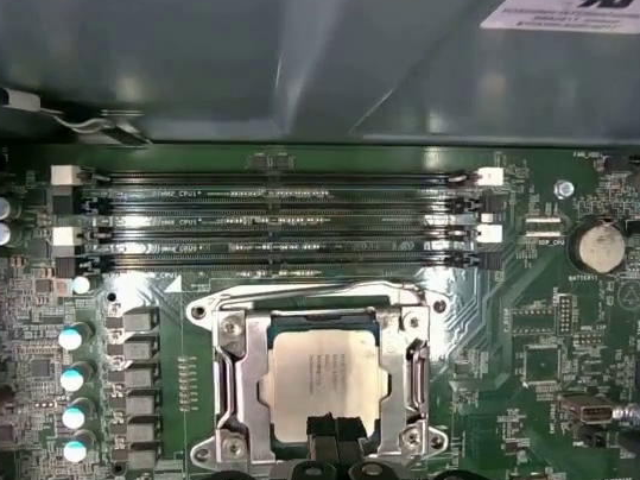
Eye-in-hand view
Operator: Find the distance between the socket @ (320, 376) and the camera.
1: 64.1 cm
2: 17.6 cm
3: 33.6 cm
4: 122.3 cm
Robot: 2: 17.6 cm
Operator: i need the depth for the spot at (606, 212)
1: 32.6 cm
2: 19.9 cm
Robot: 2: 19.9 cm
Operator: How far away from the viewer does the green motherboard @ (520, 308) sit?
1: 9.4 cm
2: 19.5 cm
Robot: 2: 19.5 cm
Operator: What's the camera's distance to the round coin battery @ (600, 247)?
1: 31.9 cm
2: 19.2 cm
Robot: 2: 19.2 cm
